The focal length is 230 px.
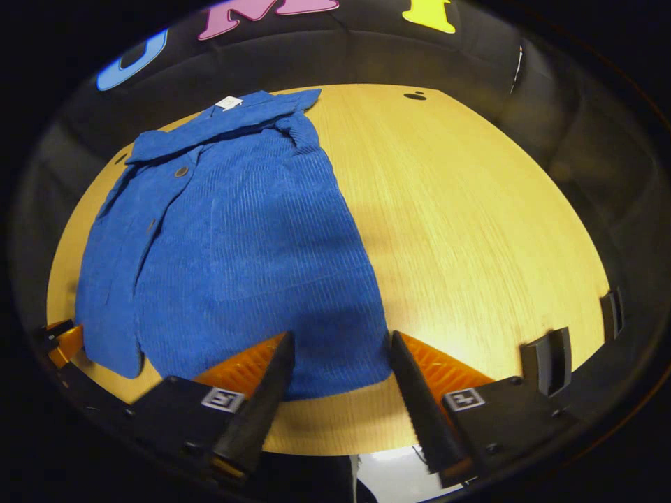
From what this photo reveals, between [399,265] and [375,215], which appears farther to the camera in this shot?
[375,215]

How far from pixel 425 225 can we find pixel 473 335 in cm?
11.5

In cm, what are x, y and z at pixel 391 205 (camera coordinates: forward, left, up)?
(20.1, -5.3, 4.9)

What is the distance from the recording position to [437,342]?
13.6 centimetres

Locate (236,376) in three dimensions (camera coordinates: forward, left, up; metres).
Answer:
(0.084, 0.048, -0.067)

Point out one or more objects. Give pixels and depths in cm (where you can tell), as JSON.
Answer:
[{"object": "white label", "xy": [228, 103], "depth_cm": 39.6}, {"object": "sleeve", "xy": [111, 294]}, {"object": "jacket", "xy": [237, 258], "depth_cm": 16.9}]

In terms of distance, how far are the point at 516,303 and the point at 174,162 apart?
18.87 inches

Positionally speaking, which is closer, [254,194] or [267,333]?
[267,333]

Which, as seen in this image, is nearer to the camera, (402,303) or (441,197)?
(402,303)

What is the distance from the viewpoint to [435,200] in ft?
0.667

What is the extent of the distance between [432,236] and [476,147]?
0.769 feet

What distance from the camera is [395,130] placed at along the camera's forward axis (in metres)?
0.288

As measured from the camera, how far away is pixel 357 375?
0.125 m

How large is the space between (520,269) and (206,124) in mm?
520

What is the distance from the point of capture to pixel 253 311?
0.147 metres

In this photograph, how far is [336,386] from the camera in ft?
0.400

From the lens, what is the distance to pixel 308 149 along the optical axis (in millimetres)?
235

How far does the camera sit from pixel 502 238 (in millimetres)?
178
